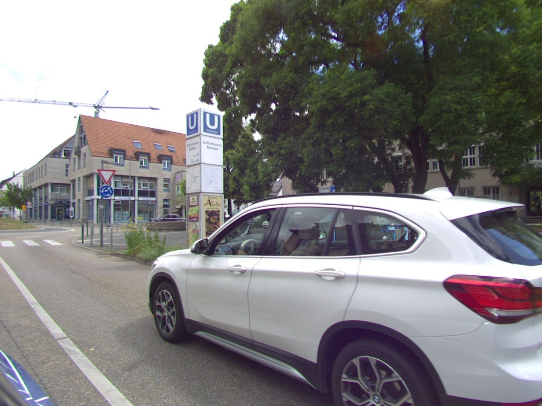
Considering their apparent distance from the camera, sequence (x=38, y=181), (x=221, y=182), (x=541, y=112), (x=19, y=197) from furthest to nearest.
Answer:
(x=38, y=181), (x=19, y=197), (x=541, y=112), (x=221, y=182)

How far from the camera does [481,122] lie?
10.5 meters

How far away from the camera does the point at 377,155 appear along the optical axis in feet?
44.4

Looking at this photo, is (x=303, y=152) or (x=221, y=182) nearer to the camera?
(x=221, y=182)

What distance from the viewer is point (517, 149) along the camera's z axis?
34.8 feet

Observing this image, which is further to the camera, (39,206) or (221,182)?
(39,206)

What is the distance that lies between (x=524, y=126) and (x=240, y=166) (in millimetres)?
12161

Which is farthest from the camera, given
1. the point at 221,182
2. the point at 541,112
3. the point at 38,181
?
the point at 38,181

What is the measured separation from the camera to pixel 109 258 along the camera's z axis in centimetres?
1149

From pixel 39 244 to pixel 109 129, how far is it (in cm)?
4127

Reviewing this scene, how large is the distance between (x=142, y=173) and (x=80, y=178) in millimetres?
9191

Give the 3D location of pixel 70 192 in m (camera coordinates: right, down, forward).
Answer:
(-36.28, -1.95, 62.66)

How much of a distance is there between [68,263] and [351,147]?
9865mm

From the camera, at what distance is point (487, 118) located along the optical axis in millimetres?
10502

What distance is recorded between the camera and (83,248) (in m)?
15.9

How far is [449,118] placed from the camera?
34.5 feet

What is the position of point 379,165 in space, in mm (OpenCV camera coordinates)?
(4429, -1466, 13617)

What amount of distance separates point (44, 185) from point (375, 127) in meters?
67.1

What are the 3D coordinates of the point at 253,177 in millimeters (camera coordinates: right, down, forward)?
(-866, -1232, 16851)

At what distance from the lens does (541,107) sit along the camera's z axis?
10.0m

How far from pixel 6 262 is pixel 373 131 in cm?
1333

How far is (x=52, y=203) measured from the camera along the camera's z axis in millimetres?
60714

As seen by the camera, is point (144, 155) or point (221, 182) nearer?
point (221, 182)
